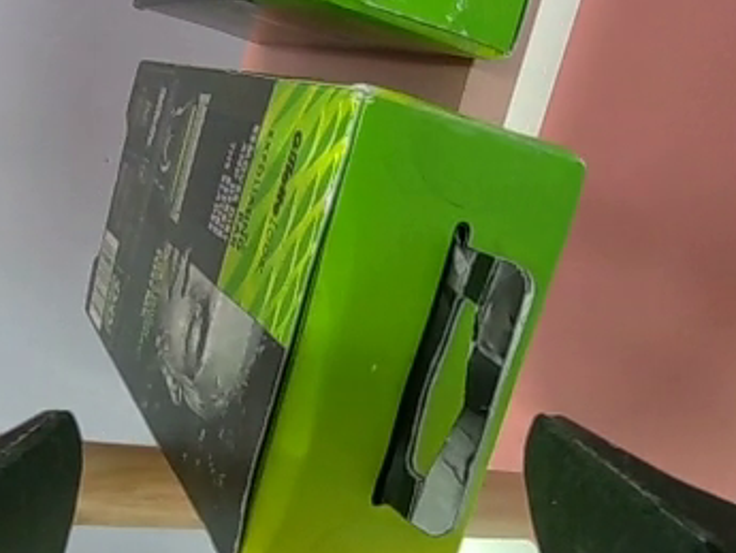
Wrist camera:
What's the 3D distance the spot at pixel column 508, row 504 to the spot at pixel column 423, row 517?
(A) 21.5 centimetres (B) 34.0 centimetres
A
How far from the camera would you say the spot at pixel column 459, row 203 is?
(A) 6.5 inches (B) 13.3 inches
A
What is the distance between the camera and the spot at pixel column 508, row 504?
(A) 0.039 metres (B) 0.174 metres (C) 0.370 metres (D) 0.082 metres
C
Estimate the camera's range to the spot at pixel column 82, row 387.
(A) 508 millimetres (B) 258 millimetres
A
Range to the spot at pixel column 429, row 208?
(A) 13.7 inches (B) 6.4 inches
B
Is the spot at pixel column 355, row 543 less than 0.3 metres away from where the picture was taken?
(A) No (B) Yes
B
